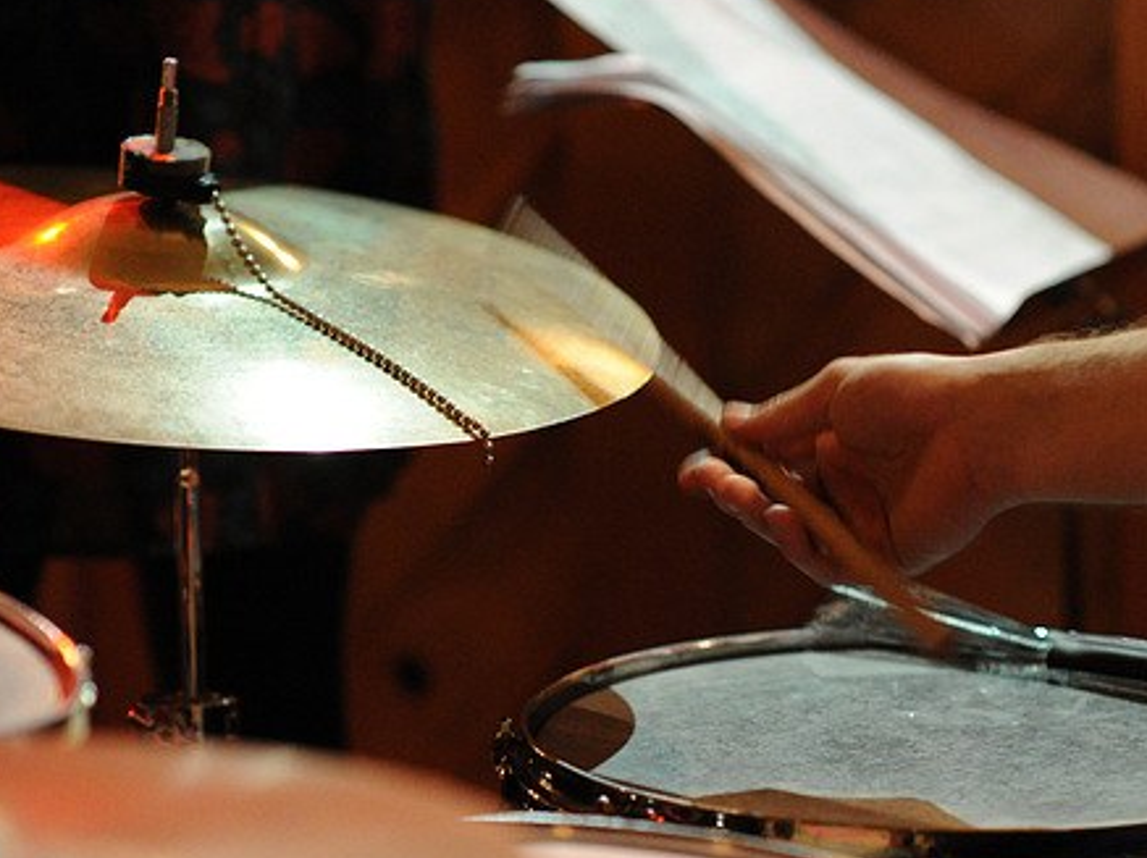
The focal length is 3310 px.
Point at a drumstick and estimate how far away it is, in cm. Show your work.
Position in the image: (749, 457)
Edges: (507, 211), (943, 652)
Span in the image = √((943 - 507)² + (652 - 211)²) = 620 px
Physical span ≈ 26.8 cm
Depth = focal length × physical span / span in the image = 3310 × 26.8 / 620 = 143.1 cm
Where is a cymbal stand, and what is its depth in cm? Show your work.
Position in the image: (179, 184)
Edges: (169, 59), (190, 741)
Span in the image = √((190 - 169)² + (741 - 59)²) = 682 px
Physical span ≈ 29.7 cm
Depth = focal length × physical span / span in the image = 3310 × 29.7 / 682 = 144.1 cm
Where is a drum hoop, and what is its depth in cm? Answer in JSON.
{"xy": [841, 833], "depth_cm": 128.3}
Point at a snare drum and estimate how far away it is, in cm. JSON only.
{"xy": [906, 762], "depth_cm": 138.5}
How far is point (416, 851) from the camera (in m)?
1.023
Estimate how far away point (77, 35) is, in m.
1.758
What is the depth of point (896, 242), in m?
1.831
